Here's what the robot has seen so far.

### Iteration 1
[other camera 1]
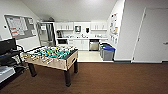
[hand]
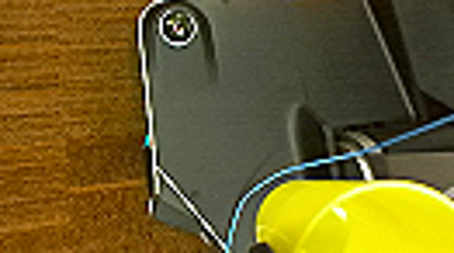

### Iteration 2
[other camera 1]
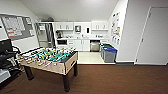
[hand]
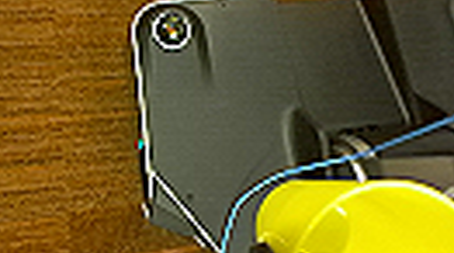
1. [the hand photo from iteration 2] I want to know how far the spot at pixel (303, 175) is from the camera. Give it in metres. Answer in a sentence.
The camera's distance to the spot at pixel (303, 175) comes out to 0.426 metres.
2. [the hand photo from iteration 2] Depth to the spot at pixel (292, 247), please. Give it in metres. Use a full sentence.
The photo places the spot at pixel (292, 247) at a depth of 0.147 metres.
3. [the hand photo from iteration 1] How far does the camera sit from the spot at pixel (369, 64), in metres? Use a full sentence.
The spot at pixel (369, 64) has a depth from the camera of 0.533 metres.
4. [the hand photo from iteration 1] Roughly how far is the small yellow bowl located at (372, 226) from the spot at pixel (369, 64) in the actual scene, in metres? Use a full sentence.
In the real scene, the small yellow bowl located at (372, 226) and the spot at pixel (369, 64) are separated by 0.433 metres, point to point.
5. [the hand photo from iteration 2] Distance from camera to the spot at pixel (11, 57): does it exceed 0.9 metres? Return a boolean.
false
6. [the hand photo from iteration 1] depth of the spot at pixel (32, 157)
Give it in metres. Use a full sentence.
Looking through the camera, the spot at pixel (32, 157) is about 0.658 metres away.
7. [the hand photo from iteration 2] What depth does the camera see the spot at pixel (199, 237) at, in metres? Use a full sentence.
From the lens, the spot at pixel (199, 237) is about 0.409 metres away.
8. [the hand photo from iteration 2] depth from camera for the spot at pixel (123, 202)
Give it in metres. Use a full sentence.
The range from the camera to the spot at pixel (123, 202) is 0.695 metres.
